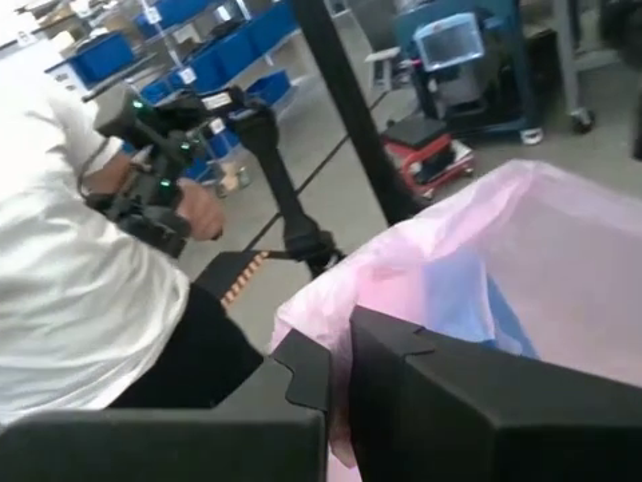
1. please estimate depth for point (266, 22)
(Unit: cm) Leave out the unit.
379.1
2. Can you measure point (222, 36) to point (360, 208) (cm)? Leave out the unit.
205.6
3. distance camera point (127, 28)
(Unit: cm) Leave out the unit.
301.6
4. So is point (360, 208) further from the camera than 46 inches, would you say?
Yep.
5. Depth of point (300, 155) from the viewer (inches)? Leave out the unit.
148.1
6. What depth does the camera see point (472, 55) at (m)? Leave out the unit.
2.279
